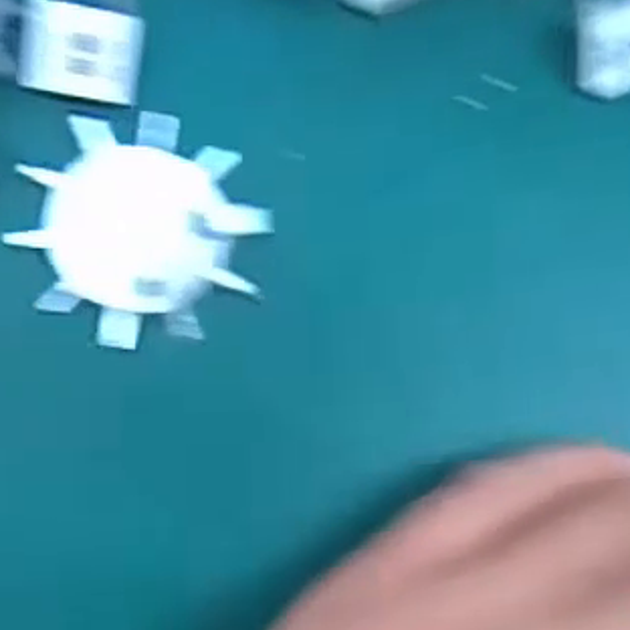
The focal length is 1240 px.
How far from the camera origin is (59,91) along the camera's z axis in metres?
0.22

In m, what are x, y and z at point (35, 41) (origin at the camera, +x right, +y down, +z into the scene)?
(-0.049, -0.048, 0.222)

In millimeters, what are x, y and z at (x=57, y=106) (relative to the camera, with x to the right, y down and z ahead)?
(-46, -37, 226)

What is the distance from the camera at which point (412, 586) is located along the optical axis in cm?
19.2

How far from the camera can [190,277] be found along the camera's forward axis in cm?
22.4

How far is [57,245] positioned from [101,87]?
2.9cm

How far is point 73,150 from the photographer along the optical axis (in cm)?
22.6

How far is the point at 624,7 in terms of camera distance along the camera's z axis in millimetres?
232

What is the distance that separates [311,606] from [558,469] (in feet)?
0.16

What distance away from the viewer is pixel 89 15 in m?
0.22

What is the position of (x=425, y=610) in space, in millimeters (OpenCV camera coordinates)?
(17, 45, 185)

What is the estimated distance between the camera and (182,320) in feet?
0.73

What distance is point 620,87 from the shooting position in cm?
24.0

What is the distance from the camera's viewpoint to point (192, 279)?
22.4 centimetres
